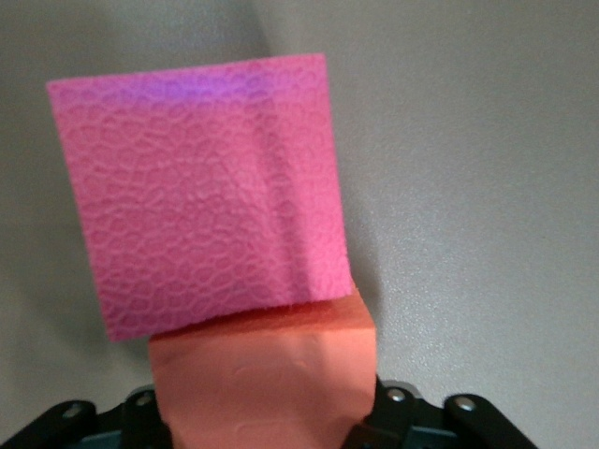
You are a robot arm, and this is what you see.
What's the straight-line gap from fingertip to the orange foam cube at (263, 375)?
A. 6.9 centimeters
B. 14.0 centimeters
A
